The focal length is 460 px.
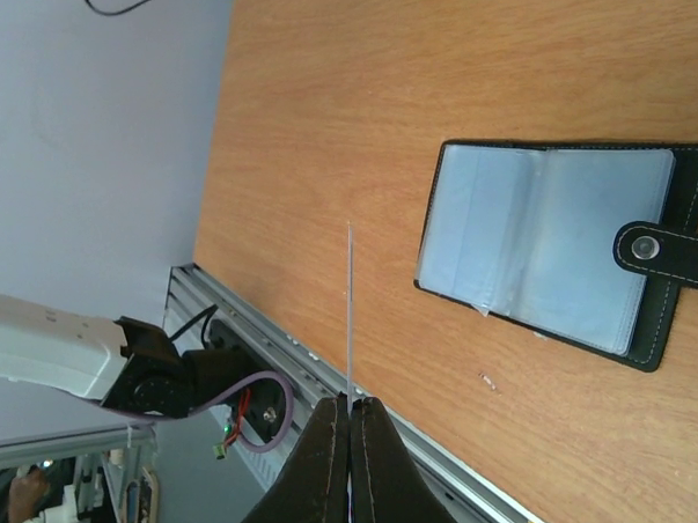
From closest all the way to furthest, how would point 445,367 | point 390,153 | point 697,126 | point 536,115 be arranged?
point 697,126 → point 536,115 → point 445,367 → point 390,153

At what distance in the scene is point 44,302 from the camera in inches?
26.24

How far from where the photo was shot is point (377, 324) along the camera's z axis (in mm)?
359

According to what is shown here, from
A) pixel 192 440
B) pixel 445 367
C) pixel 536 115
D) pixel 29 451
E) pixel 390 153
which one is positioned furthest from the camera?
pixel 29 451

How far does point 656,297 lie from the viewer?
0.202 m

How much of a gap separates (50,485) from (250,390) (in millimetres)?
1147

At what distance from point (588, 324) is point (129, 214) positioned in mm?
671

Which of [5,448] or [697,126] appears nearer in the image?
[697,126]

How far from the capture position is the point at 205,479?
59.8 cm

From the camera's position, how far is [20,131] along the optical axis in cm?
59.4

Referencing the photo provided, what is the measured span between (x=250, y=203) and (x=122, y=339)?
0.710 feet

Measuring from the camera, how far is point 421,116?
1.096ft

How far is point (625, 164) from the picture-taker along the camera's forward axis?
0.214m

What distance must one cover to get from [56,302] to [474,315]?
0.647 meters

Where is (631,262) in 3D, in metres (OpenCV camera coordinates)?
(0.118, 0.000, 0.190)

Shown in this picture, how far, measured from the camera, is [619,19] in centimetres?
22.9

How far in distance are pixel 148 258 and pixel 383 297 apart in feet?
1.707

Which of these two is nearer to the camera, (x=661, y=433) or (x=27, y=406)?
(x=661, y=433)

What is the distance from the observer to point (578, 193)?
0.231 meters

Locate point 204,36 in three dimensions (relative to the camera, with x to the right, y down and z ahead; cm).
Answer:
(-22.2, -34.5, 69.0)

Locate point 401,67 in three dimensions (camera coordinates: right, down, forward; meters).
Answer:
(0.041, -0.152, 0.356)

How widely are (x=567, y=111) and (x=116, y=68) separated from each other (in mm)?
625

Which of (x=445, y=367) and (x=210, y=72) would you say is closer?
(x=445, y=367)
